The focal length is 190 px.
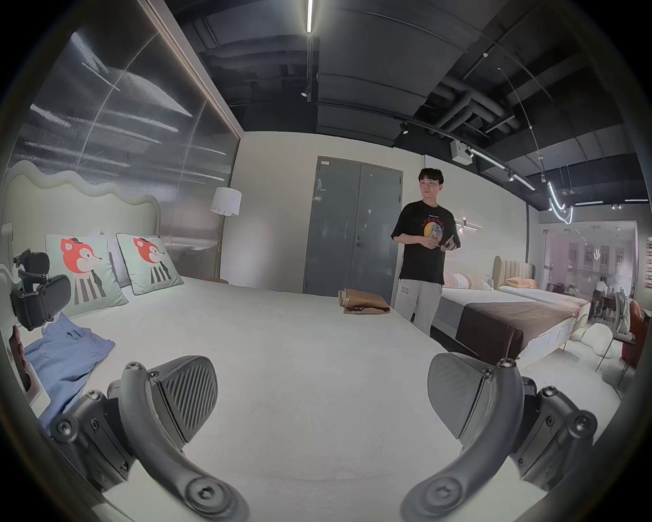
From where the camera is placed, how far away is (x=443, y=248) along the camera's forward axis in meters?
1.251

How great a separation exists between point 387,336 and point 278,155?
3062 millimetres

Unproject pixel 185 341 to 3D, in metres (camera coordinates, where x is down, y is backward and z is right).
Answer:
(0.250, -0.469, -0.441)

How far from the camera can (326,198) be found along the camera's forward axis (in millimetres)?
2887

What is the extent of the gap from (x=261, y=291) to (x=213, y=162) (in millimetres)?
2132

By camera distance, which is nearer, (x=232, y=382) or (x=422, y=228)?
(x=232, y=382)

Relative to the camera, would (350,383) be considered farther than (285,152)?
No

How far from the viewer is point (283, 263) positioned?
9.482 feet

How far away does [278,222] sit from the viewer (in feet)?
9.342

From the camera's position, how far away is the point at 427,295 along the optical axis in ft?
4.252

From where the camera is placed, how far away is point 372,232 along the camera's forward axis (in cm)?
297.3

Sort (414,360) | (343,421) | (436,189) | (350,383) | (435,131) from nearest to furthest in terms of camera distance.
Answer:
1. (343,421)
2. (350,383)
3. (414,360)
4. (436,189)
5. (435,131)

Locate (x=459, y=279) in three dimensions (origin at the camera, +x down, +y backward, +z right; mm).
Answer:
(264, -2517, 2053)

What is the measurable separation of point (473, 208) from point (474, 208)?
0.011 metres

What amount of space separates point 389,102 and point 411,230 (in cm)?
185.1

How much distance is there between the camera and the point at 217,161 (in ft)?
7.382

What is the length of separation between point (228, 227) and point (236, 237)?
20.5 cm

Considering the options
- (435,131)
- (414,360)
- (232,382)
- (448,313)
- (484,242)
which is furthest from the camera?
(484,242)

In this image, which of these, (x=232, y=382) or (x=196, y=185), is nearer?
(x=232, y=382)

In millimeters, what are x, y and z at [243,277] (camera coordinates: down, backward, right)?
(246, -2831, -1277)

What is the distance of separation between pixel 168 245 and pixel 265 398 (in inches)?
77.27

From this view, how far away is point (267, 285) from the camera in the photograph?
2.881 metres

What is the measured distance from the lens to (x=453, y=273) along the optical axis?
9.077 feet
